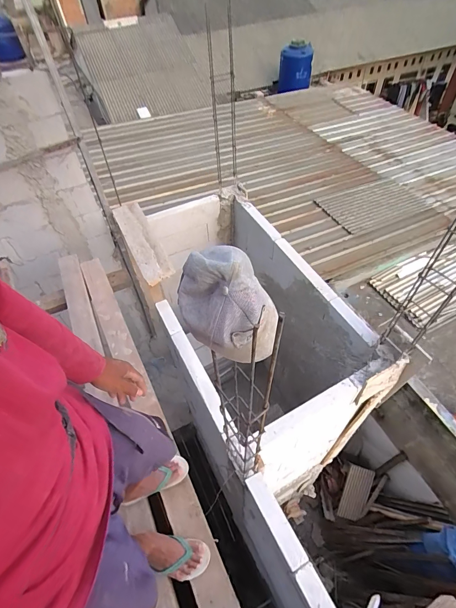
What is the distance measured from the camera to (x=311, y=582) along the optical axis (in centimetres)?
117.3

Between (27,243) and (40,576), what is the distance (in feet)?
7.224

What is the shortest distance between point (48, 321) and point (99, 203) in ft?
6.412

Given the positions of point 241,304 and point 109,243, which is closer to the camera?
point 241,304

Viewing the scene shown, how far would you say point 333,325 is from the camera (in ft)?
6.669

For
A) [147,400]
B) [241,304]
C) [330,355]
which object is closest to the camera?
[241,304]

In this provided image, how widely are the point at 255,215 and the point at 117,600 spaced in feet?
7.212

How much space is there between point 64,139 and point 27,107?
0.199 metres

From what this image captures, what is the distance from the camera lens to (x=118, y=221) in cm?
210.9

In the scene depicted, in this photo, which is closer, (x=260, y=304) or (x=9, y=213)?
(x=260, y=304)

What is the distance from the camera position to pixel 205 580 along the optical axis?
1080 mm

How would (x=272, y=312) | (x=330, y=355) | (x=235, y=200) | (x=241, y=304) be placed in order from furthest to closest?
(x=235, y=200)
(x=330, y=355)
(x=272, y=312)
(x=241, y=304)

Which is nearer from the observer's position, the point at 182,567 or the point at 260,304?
the point at 260,304

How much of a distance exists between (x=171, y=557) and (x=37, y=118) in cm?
202.8

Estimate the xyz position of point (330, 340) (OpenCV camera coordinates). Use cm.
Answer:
(65.8, 23.2, 212.5)

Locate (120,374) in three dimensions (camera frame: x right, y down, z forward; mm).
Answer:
(-211, 138, 646)

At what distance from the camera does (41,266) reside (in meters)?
2.220

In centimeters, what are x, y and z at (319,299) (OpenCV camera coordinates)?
(56.3, -2.9, 203.6)

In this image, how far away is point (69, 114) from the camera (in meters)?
1.789

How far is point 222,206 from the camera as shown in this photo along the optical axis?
8.564 ft

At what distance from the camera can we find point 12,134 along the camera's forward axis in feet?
5.467

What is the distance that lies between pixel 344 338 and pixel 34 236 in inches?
81.17

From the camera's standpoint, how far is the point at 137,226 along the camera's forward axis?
210.9 cm
